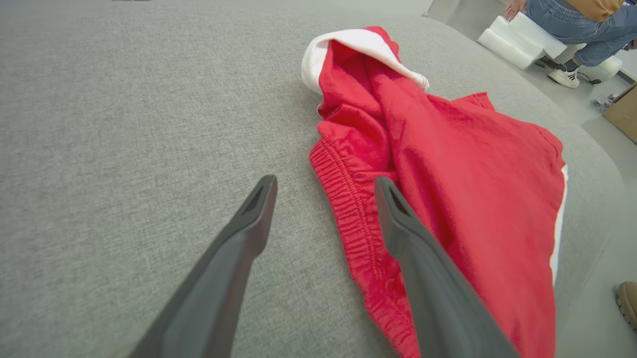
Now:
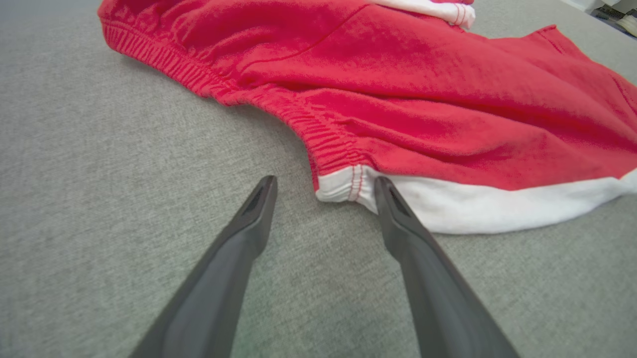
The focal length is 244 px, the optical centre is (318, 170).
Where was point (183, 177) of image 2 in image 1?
[87, 193]
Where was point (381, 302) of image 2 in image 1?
[247, 312]
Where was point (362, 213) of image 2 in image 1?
hidden
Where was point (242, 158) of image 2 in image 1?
[147, 179]
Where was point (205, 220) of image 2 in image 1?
[99, 234]
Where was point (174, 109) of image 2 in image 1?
[91, 127]
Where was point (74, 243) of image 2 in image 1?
out of view
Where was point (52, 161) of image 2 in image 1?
out of view
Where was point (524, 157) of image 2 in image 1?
hidden
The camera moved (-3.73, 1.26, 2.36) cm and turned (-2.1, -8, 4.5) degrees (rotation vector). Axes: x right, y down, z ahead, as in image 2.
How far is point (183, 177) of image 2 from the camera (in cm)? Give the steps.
In image 1: (87, 193)
Lens distortion: too large to triangulate
Depth: about 11.2 cm
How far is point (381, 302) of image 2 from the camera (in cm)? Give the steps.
In image 1: (247, 312)
Lens distortion: small
With the camera's turn undone = (247, 312) rotated by (2.1, 8, -4.5) degrees = (294, 300)
Parallax in x = 294 - 381 = -87 px
Pixels from centre = 294 - 318 = -24 px
Depth = (focal length * move right - pixels from centre * move ahead) / parallax = (244 * (-3.73) - (-24) * 2.36) / (-87) = (-910.12 - (-56.64)) / (-87) = -853.48 / (-87) = 9.8 cm
